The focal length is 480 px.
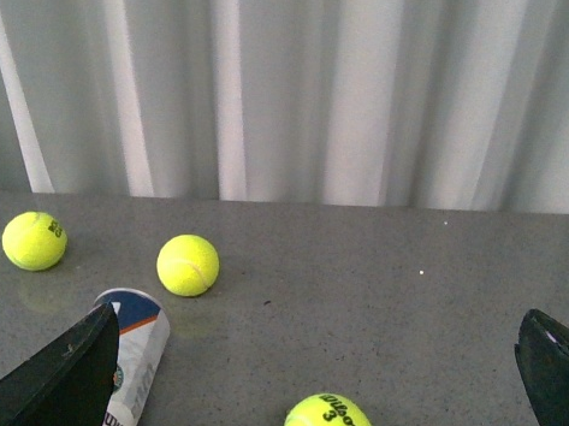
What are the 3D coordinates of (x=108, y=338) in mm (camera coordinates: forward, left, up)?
(95, 35, -25)

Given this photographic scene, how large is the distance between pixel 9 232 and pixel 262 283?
0.301m

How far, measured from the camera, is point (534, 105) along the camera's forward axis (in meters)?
0.672

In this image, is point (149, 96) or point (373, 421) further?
point (149, 96)

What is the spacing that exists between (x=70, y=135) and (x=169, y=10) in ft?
0.811

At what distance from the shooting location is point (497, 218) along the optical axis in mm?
710

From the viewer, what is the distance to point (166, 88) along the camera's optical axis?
666mm

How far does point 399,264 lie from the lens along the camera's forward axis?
1.978ft

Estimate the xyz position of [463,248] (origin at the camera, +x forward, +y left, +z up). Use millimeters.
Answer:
(641, -238, -47)

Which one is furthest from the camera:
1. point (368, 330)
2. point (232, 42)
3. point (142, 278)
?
point (232, 42)

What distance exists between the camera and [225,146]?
70.0cm

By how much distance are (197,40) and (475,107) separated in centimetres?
38.7

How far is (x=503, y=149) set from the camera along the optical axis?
697 mm

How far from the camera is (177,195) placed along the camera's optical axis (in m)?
0.759

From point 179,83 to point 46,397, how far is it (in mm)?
646

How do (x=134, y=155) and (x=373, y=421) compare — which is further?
(x=134, y=155)

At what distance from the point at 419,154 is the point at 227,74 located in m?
0.308

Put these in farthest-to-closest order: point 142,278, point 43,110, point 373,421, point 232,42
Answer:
1. point 43,110
2. point 232,42
3. point 142,278
4. point 373,421

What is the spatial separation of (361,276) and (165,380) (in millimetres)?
260

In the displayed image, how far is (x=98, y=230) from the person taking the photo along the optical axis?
64.7 cm

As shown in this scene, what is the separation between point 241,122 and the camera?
0.671 metres

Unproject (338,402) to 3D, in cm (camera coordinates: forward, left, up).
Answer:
(34.5, -3.9, -13.7)

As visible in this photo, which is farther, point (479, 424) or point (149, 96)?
point (149, 96)
